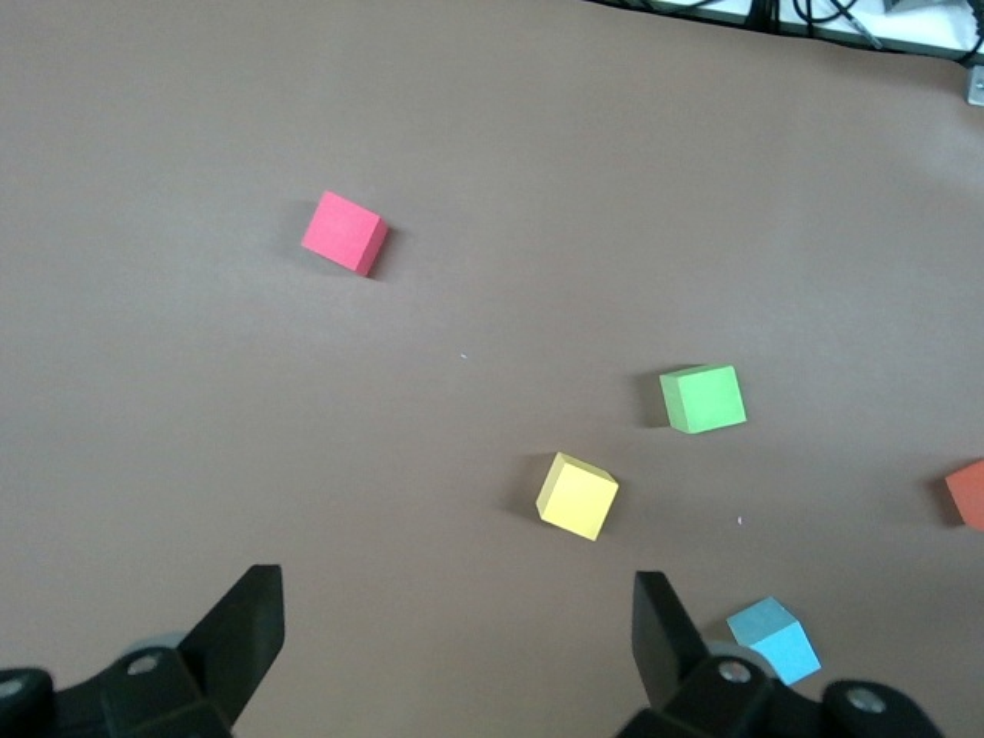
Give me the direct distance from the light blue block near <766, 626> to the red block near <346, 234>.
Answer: Close to 600 millimeters.
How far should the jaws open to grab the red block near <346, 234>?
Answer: 71 millimeters, roughly.
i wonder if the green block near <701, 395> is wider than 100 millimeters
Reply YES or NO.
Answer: NO
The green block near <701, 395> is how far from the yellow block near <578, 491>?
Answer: Just about 157 millimeters.
